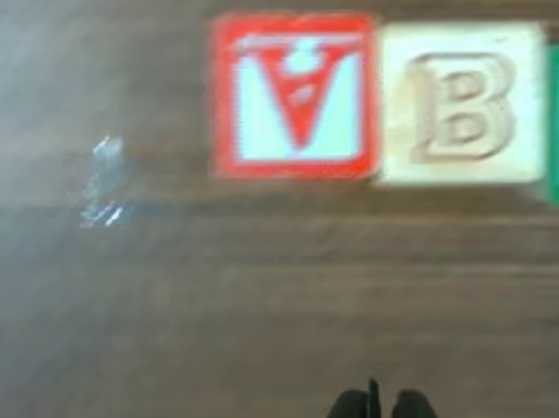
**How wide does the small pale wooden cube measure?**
For the small pale wooden cube, the width is 3 cm.

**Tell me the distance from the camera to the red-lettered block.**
The red-lettered block lies at roughly 14 cm from the camera.

